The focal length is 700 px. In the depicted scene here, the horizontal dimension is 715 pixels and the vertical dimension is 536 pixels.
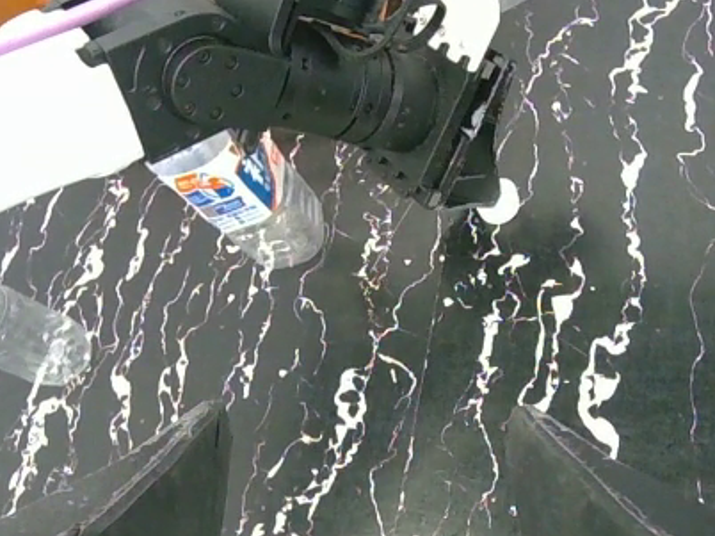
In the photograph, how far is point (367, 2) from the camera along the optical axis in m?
0.348

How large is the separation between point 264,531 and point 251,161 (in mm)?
255

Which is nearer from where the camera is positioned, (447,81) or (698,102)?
(447,81)

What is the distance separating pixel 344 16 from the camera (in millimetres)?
346

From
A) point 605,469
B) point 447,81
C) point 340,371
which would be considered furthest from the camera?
point 340,371

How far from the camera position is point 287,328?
0.544 metres

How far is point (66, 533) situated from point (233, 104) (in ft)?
0.861

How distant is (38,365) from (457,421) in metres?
0.361

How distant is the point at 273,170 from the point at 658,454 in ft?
1.023

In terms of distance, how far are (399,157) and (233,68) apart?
146 millimetres

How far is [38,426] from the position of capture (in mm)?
607

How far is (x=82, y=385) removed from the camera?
607mm

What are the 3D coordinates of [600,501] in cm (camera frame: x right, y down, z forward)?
(3.2, 3.1, 8.8)

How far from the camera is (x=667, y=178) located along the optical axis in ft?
1.545

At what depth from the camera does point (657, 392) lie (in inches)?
16.16

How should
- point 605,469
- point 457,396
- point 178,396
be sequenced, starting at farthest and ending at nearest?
1. point 178,396
2. point 457,396
3. point 605,469

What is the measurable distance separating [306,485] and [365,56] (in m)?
0.285

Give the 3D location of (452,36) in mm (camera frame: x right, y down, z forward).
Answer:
(52, -125, 390)

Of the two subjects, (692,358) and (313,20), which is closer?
(313,20)

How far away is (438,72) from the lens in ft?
1.315

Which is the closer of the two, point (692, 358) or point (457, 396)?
point (692, 358)

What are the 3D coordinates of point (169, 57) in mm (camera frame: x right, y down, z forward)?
(-77, -86, 296)

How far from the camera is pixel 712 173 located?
1.509ft
